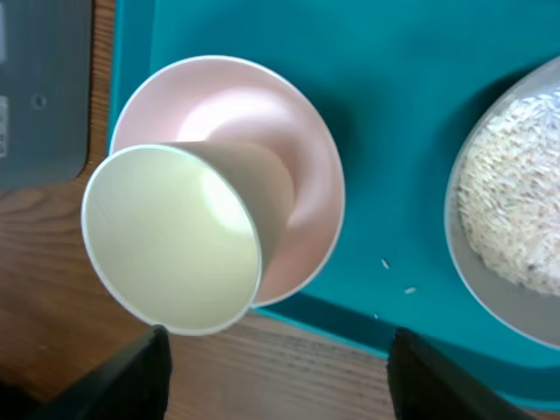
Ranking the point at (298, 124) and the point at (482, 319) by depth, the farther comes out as the point at (482, 319).
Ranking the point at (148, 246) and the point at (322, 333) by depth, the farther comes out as the point at (322, 333).
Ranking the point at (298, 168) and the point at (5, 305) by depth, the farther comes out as the point at (5, 305).
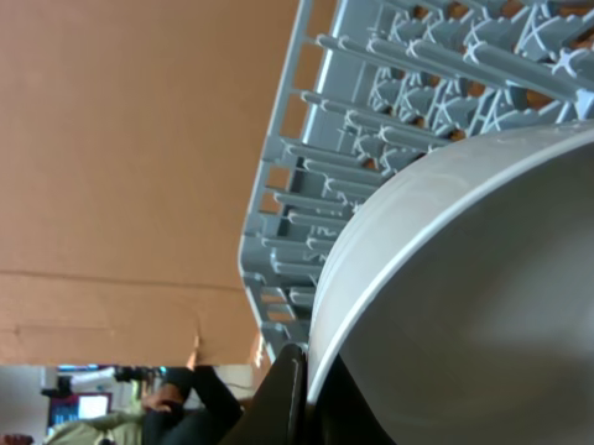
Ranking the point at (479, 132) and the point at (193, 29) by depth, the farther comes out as the point at (193, 29).
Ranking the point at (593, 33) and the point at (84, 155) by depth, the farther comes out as the point at (84, 155).
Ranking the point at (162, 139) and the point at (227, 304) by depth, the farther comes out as the point at (227, 304).
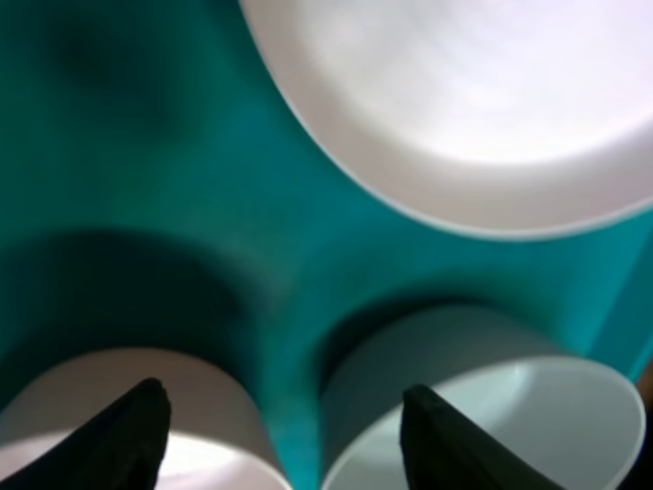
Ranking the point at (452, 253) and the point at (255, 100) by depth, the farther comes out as the point at (452, 253).
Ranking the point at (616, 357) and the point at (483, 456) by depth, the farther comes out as the point at (616, 357).
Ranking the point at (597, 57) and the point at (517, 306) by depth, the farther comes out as the point at (517, 306).
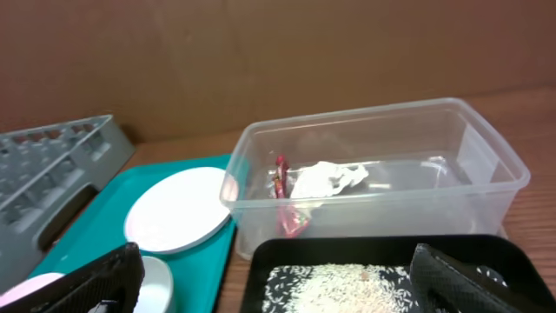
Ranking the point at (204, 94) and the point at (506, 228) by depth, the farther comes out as the point at (204, 94).
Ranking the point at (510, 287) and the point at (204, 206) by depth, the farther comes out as the point at (204, 206).
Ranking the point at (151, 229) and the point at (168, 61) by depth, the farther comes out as the point at (168, 61).
